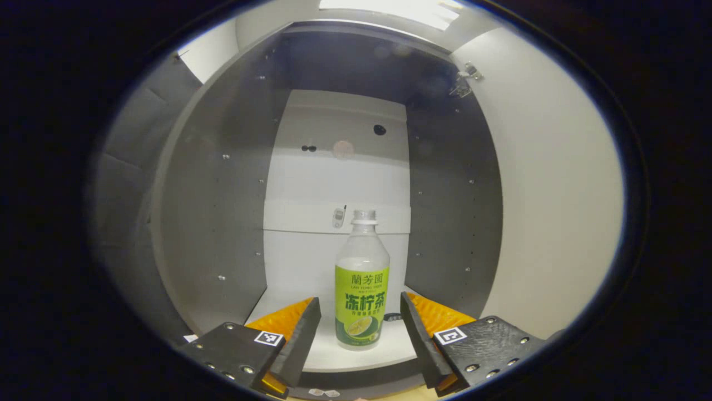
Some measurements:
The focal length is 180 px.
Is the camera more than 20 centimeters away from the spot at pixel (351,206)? Yes.
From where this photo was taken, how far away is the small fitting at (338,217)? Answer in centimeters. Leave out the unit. 40.8
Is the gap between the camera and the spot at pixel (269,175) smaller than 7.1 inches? No.
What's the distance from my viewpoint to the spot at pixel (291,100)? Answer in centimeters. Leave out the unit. 42.0
